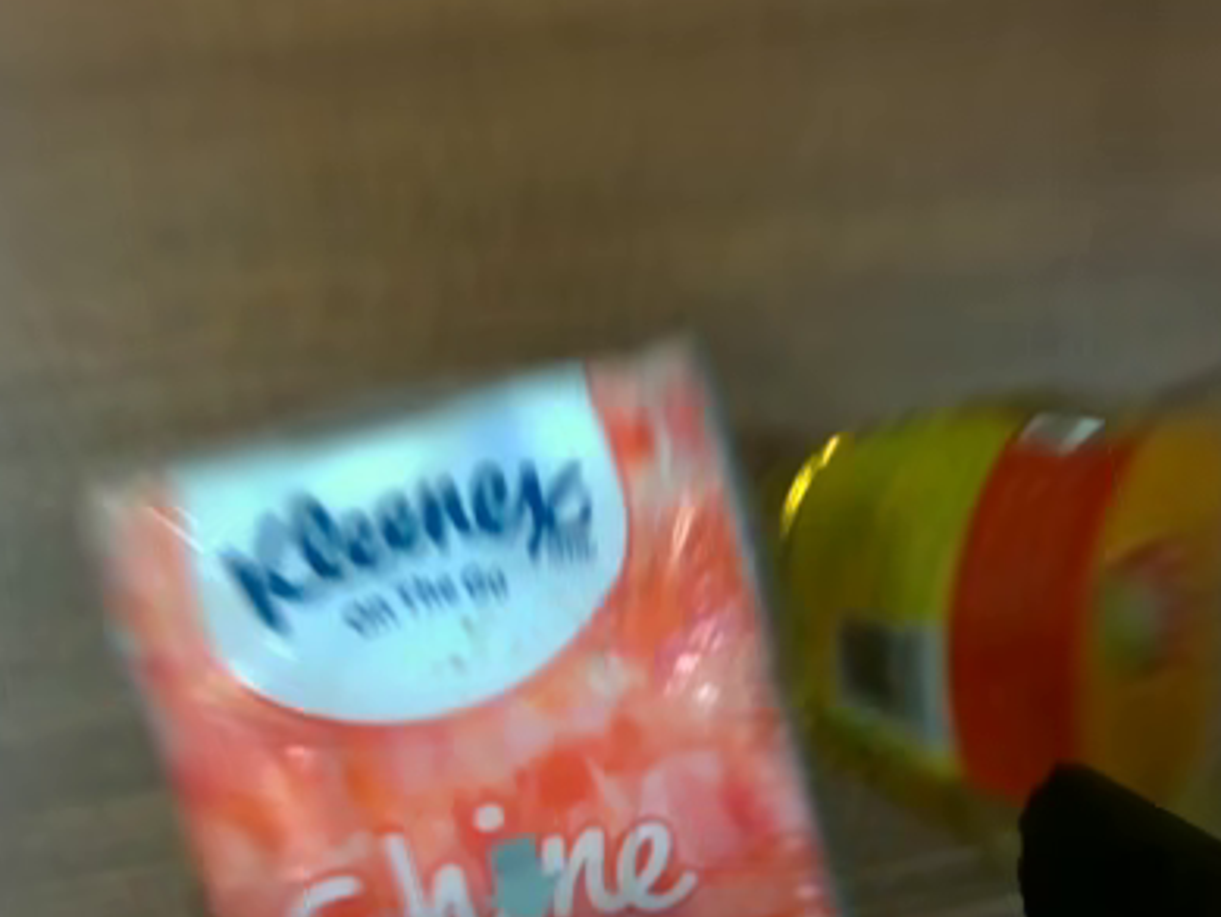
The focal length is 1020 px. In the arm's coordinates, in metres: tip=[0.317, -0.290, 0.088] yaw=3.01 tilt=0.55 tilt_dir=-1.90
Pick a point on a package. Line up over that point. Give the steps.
Package: at (436, 596)
Where the gripper would land: (497, 830)
Offset right in the picture ≈ -0.007 m
Offset up in the picture ≈ 0.022 m
Picture right, in the arm's axes = (cos(yaw), sin(yaw)) = (cos(3.01), sin(3.01)) = (-0.991, 0.131)
Picture up, in the arm's axes = (-sin(yaw), cos(yaw)) = (-0.131, -0.991)
Move = offset right · picture right + offset up · picture up = -0.007 · (-0.991, 0.131) + 0.022 · (-0.131, -0.991) = (0.004, -0.023) m
Goal = tip + move = (0.317, -0.290) + (0.004, -0.023) = (0.321, -0.313) m
Distance to move = √(0.004² + (-0.023)²) = 0.023 m
Lined up already (within 0.02 m)? 0.023 ≥ 0.02, so no
